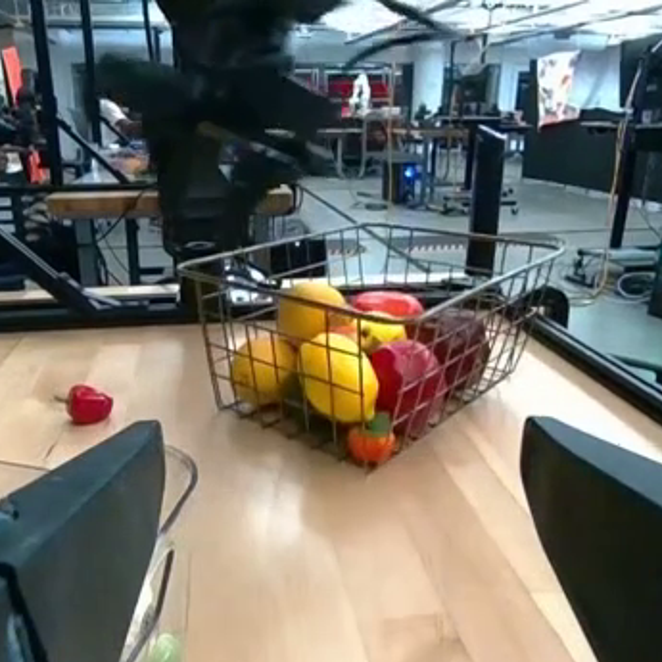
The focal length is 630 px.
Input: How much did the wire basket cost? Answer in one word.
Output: Unknown
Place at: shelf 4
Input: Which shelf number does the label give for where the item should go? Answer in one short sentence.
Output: The item should go on shelf 4.
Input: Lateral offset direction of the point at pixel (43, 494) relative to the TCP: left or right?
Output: Left
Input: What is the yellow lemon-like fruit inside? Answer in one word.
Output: Basket
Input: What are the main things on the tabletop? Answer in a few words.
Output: Wire basket, fruit, small peppers, clear container
